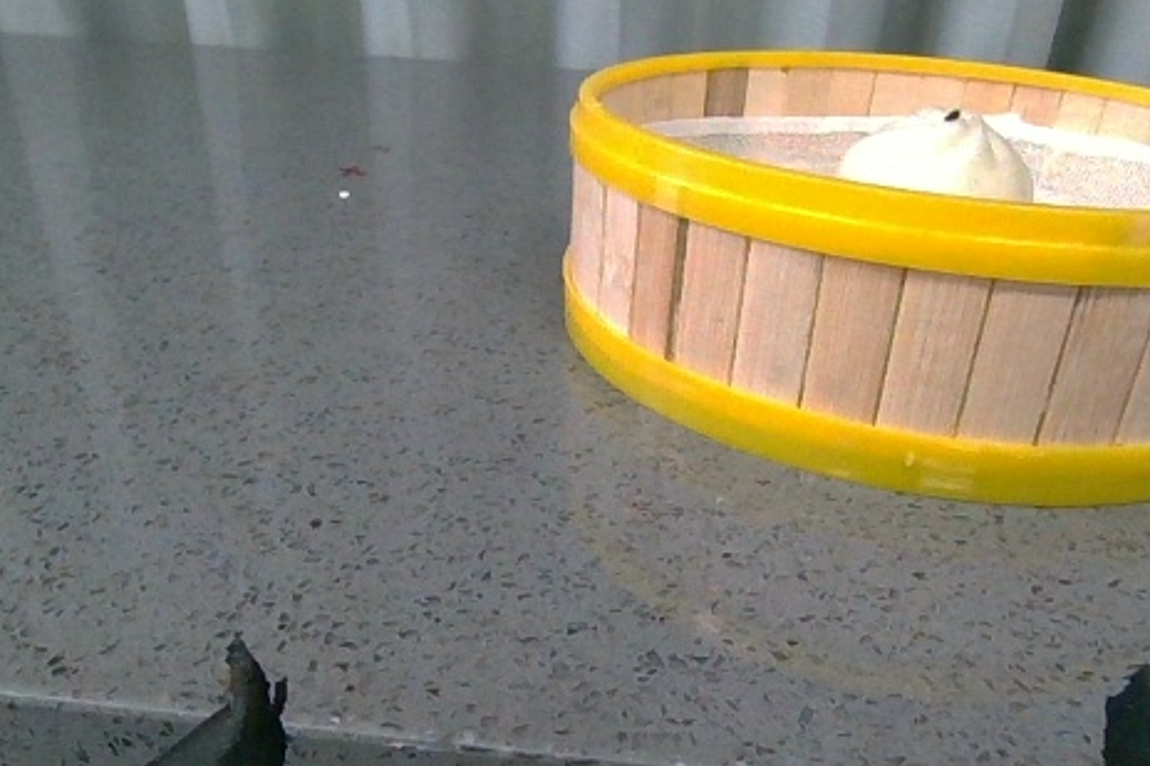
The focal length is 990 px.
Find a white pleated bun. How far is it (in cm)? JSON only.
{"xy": [938, 152], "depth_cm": 27.1}
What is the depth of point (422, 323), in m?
0.30
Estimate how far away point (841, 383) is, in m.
0.22
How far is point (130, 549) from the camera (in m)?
0.20
